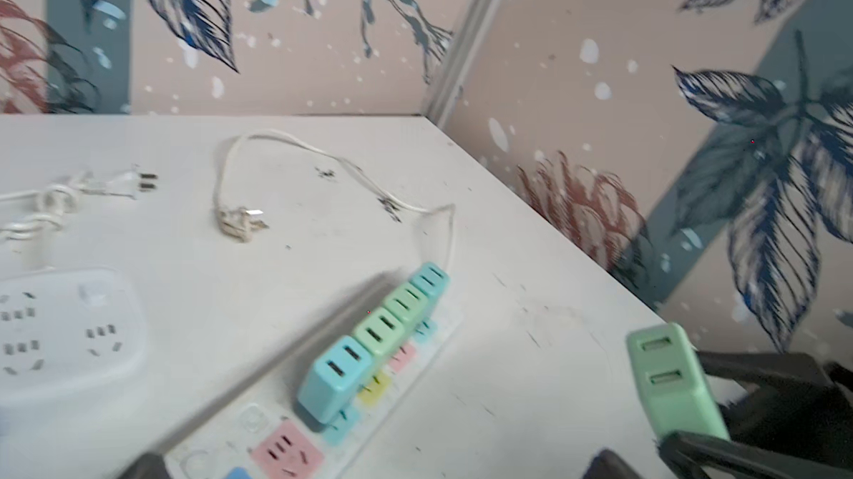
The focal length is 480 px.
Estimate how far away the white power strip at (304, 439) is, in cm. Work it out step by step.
Physical size ≈ 7.8 cm
Edges: (244, 391), (343, 471)
Size in pixels = √((343 − 244)² + (471 − 391)²) = 127 px
Depth = focal length × physical size / size in pixels = 480 × 7.8 / 127 = 29.5 cm
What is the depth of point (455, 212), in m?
0.681
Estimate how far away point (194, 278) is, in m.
0.418
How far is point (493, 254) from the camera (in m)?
0.633
